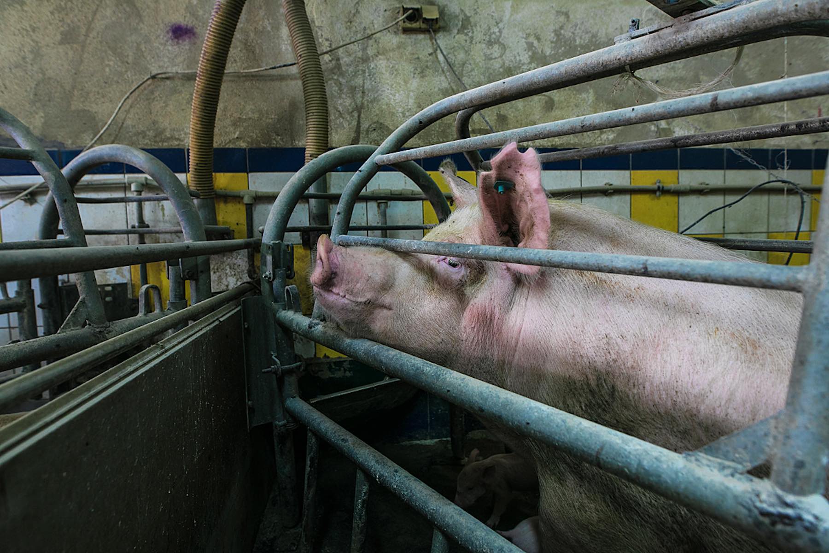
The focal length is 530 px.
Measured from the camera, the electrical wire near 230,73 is 195 centimetres away.
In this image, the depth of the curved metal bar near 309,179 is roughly 114 centimetres.
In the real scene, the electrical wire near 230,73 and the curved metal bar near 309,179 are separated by 107 centimetres, point to point.
